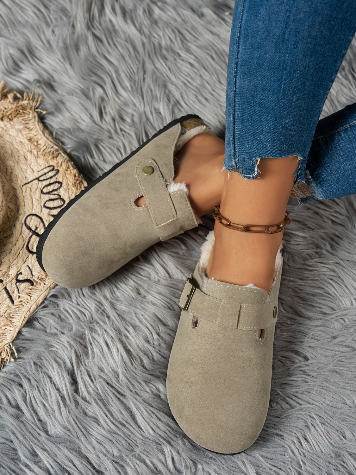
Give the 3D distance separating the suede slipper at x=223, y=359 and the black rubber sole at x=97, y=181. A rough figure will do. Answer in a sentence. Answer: Between the suede slipper at x=223, y=359 and the black rubber sole at x=97, y=181, the distance is 23 cm.
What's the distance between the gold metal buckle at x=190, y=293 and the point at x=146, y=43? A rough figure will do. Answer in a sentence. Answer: In the real scene, the gold metal buckle at x=190, y=293 and the point at x=146, y=43 are separated by 33 cm, point to point.
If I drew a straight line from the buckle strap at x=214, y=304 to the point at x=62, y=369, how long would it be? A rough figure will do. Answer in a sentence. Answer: distance from the buckle strap at x=214, y=304 to the point at x=62, y=369 is roughly 18 cm
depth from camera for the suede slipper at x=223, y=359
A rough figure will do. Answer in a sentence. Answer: The estimated depth of the suede slipper at x=223, y=359 from the camera is 49 cm.
